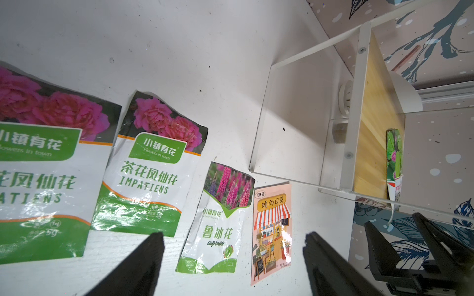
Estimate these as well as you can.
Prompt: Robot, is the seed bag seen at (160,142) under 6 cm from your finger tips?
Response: no

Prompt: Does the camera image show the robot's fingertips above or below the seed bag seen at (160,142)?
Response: below

